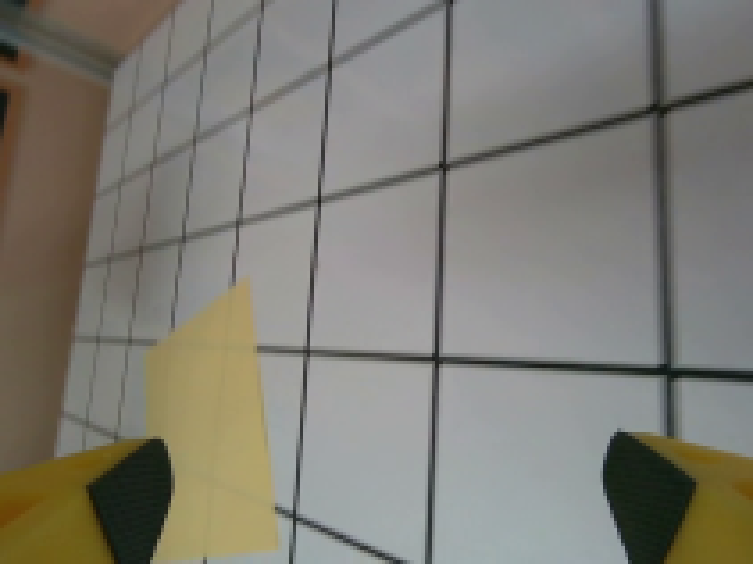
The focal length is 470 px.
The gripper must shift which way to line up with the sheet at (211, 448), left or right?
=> Left
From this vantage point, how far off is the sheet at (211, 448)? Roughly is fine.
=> 0.36 m
